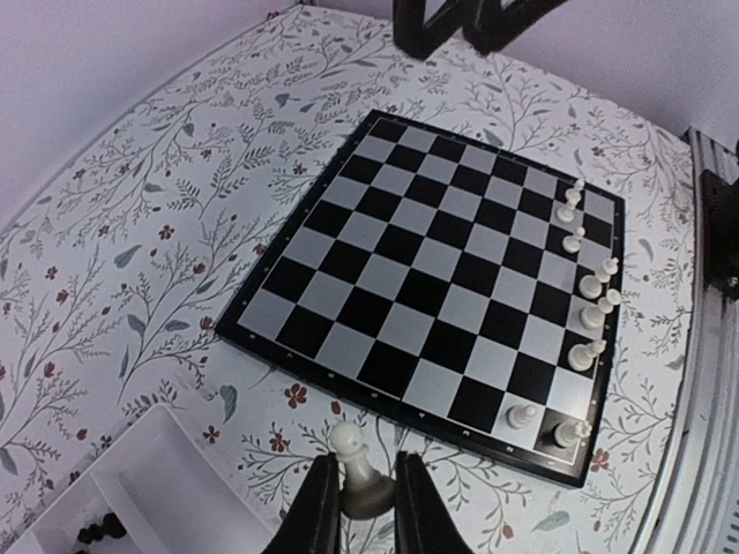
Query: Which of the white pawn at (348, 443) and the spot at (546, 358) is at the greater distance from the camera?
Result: The spot at (546, 358)
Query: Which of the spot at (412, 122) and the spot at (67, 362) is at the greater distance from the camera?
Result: The spot at (412, 122)
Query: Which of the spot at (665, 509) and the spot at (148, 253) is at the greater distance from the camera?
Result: The spot at (148, 253)
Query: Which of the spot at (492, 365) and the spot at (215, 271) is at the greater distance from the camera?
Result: The spot at (215, 271)
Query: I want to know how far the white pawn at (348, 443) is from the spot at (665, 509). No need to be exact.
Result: Roughly 30 centimetres
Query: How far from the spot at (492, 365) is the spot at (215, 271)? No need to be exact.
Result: Roughly 23 centimetres
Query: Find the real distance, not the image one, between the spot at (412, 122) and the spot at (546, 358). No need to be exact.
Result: Roughly 26 centimetres
